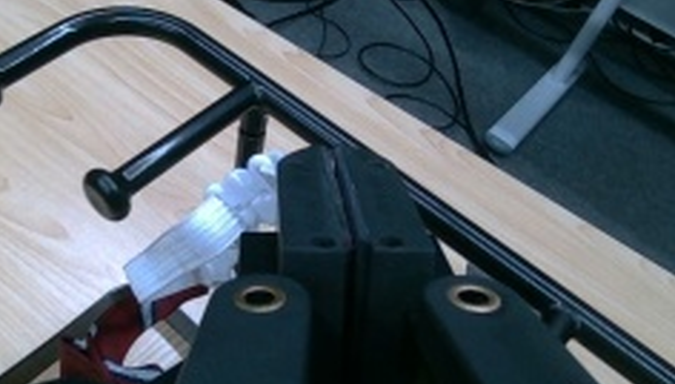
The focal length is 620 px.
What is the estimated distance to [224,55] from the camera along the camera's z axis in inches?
6.34

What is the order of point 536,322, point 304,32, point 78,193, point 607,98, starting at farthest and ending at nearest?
point 607,98
point 304,32
point 78,193
point 536,322

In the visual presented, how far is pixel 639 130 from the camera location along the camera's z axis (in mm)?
1605

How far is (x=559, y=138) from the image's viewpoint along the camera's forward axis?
1.512 m

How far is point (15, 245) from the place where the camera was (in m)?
0.317

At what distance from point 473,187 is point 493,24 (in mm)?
1472

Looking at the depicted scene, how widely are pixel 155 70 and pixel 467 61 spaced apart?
1317 mm

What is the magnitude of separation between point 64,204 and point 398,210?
298 mm

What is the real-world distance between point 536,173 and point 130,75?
1.155 metres

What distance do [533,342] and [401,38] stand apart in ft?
5.344

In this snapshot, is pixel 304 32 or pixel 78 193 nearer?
pixel 78 193

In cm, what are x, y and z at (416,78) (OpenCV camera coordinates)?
(18.9, -27.8, 154.7)

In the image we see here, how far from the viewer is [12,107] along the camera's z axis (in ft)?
1.234

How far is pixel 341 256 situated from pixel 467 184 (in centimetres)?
35.6

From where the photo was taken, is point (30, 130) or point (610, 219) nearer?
point (30, 130)

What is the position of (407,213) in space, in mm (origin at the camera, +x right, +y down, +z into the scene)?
(10, 3, 91)

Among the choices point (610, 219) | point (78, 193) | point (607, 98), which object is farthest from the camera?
point (607, 98)

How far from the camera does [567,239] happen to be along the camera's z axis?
41.6 cm

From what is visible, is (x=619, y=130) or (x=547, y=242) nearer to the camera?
(x=547, y=242)

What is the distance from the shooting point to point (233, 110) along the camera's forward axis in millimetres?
151

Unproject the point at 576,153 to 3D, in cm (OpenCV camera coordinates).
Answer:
(55.0, -9.0, 149.7)

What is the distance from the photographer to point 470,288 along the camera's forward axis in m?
0.078

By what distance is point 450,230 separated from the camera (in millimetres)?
134
